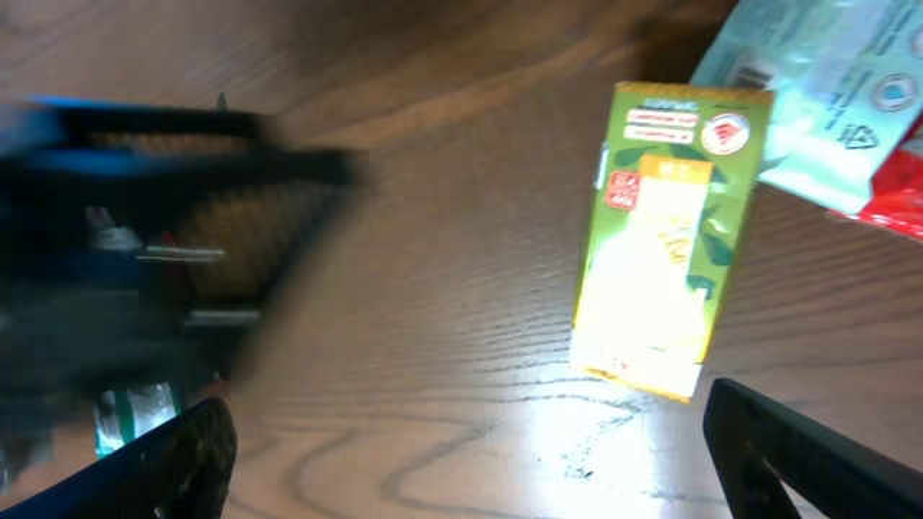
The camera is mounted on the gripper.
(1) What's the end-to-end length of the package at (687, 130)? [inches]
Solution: About 5.0 in
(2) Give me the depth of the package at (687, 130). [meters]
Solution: About 0.175 m
